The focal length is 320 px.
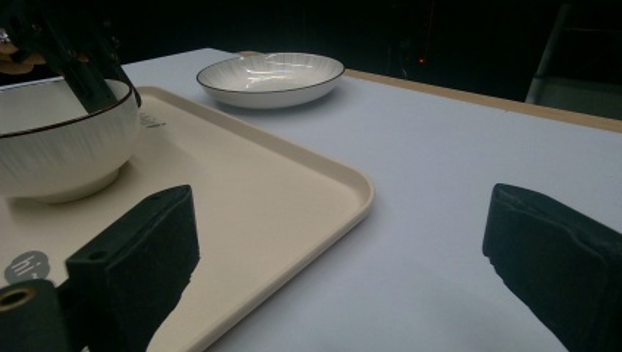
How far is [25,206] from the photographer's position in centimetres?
21.8

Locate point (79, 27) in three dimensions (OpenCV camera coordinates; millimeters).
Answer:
(-184, -119, 253)

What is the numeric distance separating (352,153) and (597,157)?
194mm

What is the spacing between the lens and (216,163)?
25.8cm

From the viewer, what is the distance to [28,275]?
0.549 ft

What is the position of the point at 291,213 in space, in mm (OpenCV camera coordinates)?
(-12, 24, 205)

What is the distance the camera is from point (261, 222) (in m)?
0.20

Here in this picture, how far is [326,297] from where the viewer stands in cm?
15.5

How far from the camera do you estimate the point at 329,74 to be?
40.3 centimetres

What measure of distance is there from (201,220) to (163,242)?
0.14 m

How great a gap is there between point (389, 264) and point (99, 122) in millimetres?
192

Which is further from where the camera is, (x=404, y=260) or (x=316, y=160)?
(x=316, y=160)

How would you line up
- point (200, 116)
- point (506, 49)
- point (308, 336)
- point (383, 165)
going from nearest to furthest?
point (308, 336), point (383, 165), point (200, 116), point (506, 49)

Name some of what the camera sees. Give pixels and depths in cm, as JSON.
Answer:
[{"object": "plate", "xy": [270, 77], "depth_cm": 45.0}]

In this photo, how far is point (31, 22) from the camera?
0.21 metres

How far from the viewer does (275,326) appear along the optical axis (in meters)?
0.14

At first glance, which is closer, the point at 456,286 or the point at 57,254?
the point at 456,286

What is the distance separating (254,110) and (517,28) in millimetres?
1381
